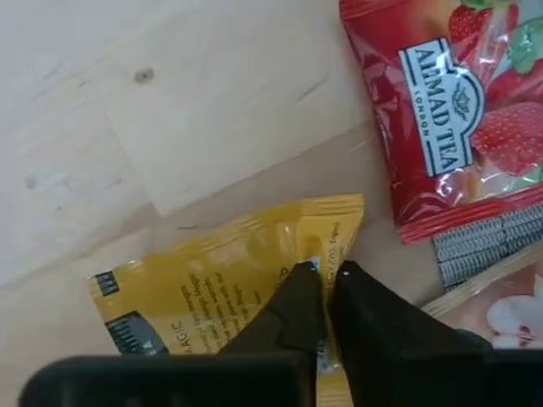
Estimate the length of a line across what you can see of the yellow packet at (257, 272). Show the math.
Physical span ≈ 7.6 cm
Endpoints: (110, 332), (355, 233)
Span in pixels = √((355 - 110)² + (332 - 233)²) = 264 px
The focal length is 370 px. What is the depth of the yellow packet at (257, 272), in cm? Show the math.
Depth = focal length · physical span / span in pixels = 370 · 7.6 / 264 = 10.7 cm
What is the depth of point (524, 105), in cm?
9.2
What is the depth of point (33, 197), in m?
0.103
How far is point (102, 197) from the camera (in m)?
0.103
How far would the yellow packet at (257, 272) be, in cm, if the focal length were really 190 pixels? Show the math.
Depth = focal length · physical span / span in pixels = 190 · 7.6 / 264 = 5.5 cm
